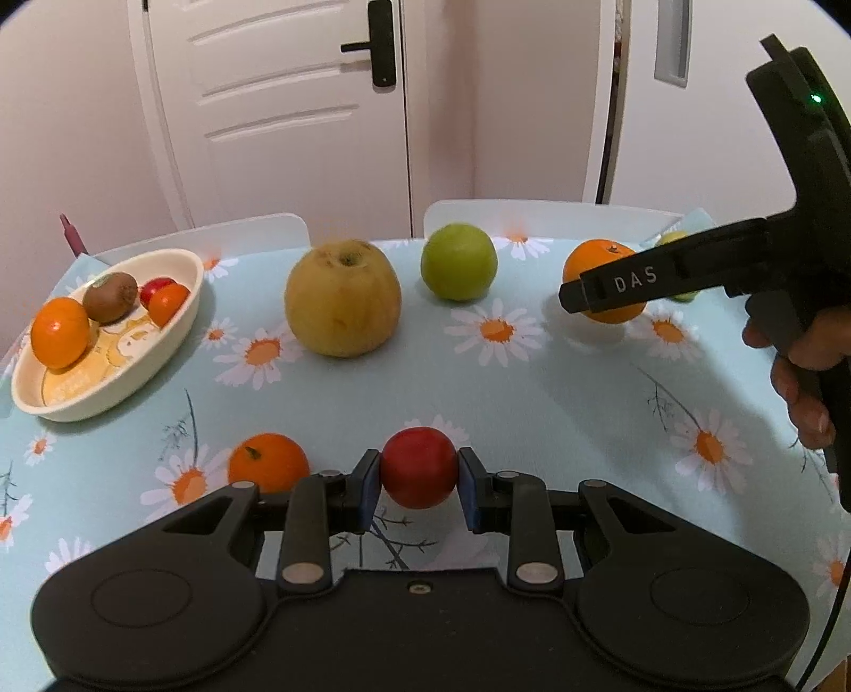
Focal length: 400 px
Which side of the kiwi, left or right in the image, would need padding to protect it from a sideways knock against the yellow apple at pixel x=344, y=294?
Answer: Right.
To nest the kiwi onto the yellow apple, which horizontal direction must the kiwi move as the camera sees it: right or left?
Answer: Right.
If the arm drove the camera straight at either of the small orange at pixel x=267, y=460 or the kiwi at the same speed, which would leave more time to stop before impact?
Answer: The kiwi.
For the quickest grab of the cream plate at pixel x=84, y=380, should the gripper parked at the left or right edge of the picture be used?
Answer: Left.
